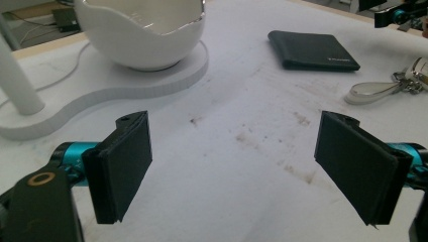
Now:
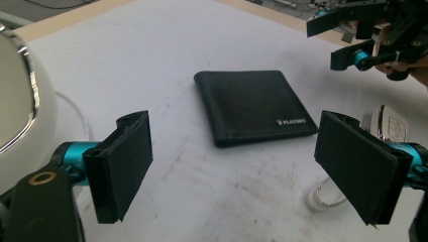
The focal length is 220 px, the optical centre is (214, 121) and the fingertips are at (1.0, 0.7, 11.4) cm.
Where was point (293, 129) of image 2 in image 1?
[339, 63]
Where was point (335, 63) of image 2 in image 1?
[378, 21]
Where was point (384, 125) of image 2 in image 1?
[417, 67]
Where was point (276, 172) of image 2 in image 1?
[324, 84]
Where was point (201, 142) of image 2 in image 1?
[273, 66]
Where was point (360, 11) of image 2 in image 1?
out of view
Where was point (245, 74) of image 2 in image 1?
[306, 34]
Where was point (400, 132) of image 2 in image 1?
out of view
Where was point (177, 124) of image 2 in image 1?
[256, 56]
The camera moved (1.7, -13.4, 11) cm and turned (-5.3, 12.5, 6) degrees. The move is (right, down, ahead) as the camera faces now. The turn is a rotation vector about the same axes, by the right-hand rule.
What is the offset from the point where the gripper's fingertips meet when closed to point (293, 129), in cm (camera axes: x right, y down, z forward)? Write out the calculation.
Match in image 1: (339, 63)
Lens distortion: small
Corrected for the turn = (339, 63) rotated by (5.3, -12.5, -6) degrees = (277, 37)
Disparity in y = 37 - 129 = -92 px
Pixels from centre = 37 - 121 = -84 px
Depth = (focal length * move down - pixels from centre * move ahead) / disparity = (220 * (-13.4) - (-84) * 11) / (-92) = (-2948 - (-924)) / (-92) = -2024 / (-92) = 22.0 cm
Right of the camera = (x - centre x) * depth / focal length = (293 - 214) * 22.0 / 220 = 7.9 cm
Down from the camera = (y - centre y) * depth / focal length = (129 - 121) * 22.0 / 220 = 0.8 cm
Offset = (right, down, depth) - fingertips = (7.9, 0.8, 22.0) - (1.0, 0.7, 11.4) = (6.9, 0.1, 10.6) cm
Would closing now pinch that exact spot? no
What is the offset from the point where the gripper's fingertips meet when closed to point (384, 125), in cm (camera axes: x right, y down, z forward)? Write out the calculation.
Match in image 1: (417, 67)
Lens distortion: small
Corrected for the turn = (417, 67) rotated by (5.3, -12.5, -6) degrees = (340, 39)
Disparity in y = 39 - 125 = -86 px
Pixels from centre = 39 - 121 = -82 px
Depth = (focal length * move down - pixels from centre * move ahead) / disparity = (220 * (-13.4) - (-82) * 11) / (-86) = (-2948 - (-902)) / (-86) = -2046 / (-86) = 23.8 cm
Right of the camera ≈ 18.6 cm
Down from the camera ≈ 0.5 cm
Offset = (right, down, depth) - fingertips = (18.6, 0.5, 23.8) - (1.0, 0.7, 11.4) = (17.6, -0.2, 12.4) cm
Would closing now pinch that exact spot? no
